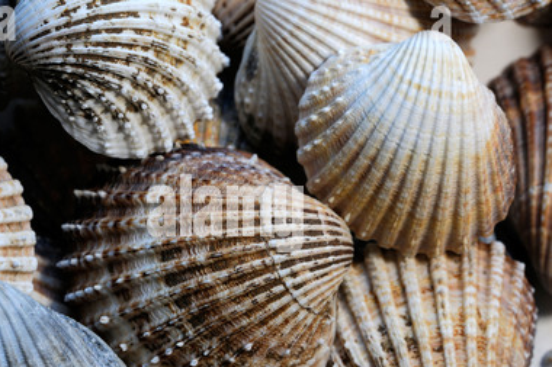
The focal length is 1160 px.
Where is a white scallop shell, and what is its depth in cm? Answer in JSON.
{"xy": [407, 147], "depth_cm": 16.2}
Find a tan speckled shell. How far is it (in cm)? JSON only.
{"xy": [208, 285], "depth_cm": 15.9}
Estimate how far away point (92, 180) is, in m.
0.177
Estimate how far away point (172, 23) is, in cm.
16.3
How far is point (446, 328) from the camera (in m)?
0.172
